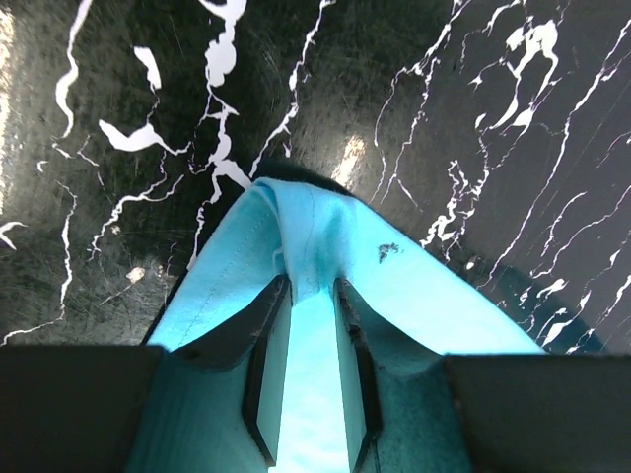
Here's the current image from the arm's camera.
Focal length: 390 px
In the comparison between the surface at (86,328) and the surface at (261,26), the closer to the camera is the surface at (261,26).
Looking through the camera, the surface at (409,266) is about 6.8 in away.
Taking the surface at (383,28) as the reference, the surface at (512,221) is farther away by 2.7 in.
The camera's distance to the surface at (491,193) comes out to 7.0 in.
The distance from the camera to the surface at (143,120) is 4.4 in.
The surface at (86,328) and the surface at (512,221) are 7.6 in apart.
